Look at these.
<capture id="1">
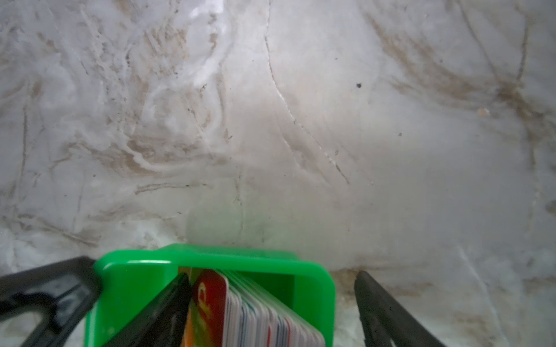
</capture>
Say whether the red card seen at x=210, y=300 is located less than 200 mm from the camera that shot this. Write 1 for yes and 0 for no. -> 1
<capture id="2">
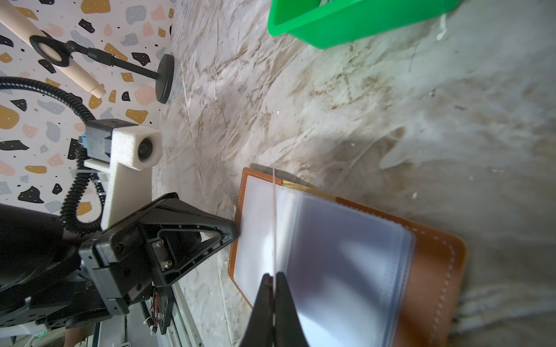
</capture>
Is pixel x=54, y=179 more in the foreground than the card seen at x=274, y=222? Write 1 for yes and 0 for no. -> 0
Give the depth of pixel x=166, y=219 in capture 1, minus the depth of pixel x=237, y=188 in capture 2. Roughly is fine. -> -78 mm
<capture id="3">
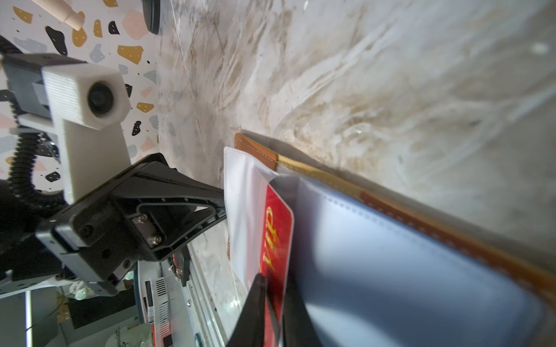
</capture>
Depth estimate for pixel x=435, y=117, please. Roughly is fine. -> 53 mm
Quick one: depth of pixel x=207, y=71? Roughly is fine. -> 189 mm
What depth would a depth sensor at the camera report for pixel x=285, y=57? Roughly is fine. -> 99 mm
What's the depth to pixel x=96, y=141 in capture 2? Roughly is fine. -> 156 mm
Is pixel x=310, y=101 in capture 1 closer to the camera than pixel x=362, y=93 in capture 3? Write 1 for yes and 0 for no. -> 0
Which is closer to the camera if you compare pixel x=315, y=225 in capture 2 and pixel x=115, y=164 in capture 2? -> Pixel x=315, y=225 in capture 2
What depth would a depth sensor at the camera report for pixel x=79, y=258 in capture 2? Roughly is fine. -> 183 mm
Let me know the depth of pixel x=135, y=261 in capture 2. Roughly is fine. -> 164 mm
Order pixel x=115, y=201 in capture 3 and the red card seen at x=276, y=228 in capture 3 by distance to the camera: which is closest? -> The red card seen at x=276, y=228 in capture 3
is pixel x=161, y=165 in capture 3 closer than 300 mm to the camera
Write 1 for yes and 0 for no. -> 1
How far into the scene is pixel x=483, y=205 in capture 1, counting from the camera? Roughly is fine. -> 101 mm
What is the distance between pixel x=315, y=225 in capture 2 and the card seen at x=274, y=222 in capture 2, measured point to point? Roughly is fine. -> 34 mm
